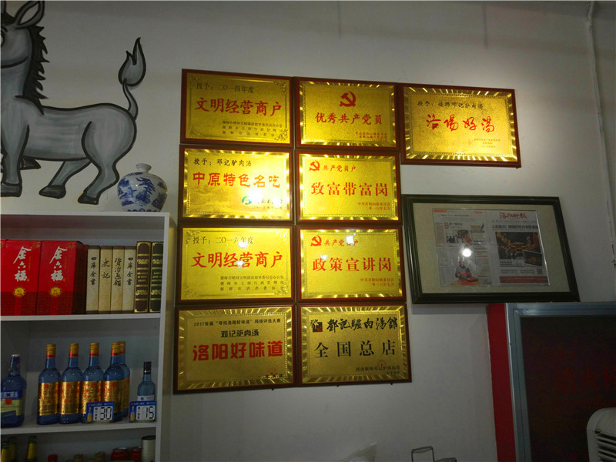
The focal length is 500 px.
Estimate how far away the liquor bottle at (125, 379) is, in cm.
187.2
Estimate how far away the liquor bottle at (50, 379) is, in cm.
176.1
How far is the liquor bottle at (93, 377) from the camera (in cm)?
178.6
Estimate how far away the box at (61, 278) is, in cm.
180.3
